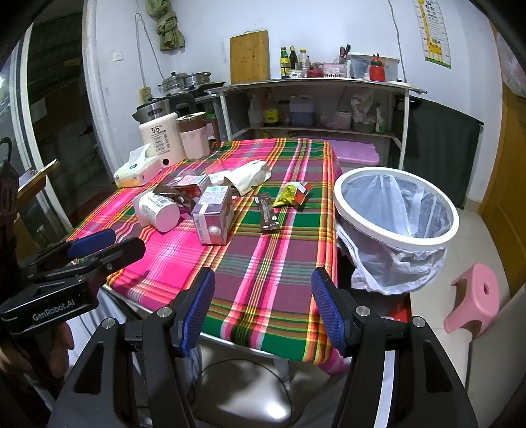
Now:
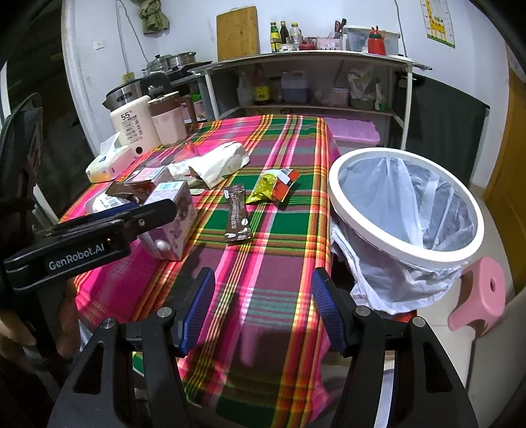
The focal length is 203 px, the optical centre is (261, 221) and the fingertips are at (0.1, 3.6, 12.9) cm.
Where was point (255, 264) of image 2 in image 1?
[283, 247]
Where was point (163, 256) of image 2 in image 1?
[212, 241]
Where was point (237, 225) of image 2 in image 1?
[269, 220]
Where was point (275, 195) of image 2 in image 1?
[296, 199]
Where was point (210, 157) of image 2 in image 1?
[240, 171]
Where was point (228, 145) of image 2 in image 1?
[255, 162]
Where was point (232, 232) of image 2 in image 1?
[266, 225]
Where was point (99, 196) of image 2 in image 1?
[146, 194]
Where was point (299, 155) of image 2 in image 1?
[310, 173]
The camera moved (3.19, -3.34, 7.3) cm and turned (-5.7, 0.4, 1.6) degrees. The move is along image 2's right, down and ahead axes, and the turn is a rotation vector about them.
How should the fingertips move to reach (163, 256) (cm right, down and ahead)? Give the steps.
Match in image 1: (212, 241)
Lens distortion: too large to triangulate
Estimated depth: about 18.3 cm
Right of the camera: about -9.7 cm
Down from the camera: about 3.5 cm
From the fingertips = (right, down, depth) - fingertips = (-9.7, 3.5, 18.3) - (0.1, 3.6, 12.9) = (-9.8, -0.1, 5.4) cm
Between the fingers? no
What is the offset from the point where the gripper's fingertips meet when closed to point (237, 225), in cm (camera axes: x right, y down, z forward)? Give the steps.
Match in image 1: (269, 220)
Lens distortion: small
Without the rotation = (269, 220) rotated by (5.7, -0.4, -1.6) degrees = (267, 200)
Parallax in x = 267 - 237 = 30 px
Pixels from centre = 267 - 261 = 6 px
Depth = (focal length * move right - pixels from centre * move ahead) / parallax = (203 * 3.19 - 6 * 7.3) / 30 = (647.57 - 43.8) / 30 = 603.77 / 30 = 20.1 cm
Right of the camera = (x - centre x) * depth / focal length = (237 - 261) * 20.1 / 203 = -2.4 cm
Down from the camera = (y - centre y) * depth / focal length = (225 - 221) * 20.1 / 203 = 0.4 cm
From the fingertips = (right, down, depth) - fingertips = (-2.4, 0.4, 20.1) - (0.1, 3.6, 12.9) = (-2.5, -3.2, 7.2) cm
Between the fingers? no
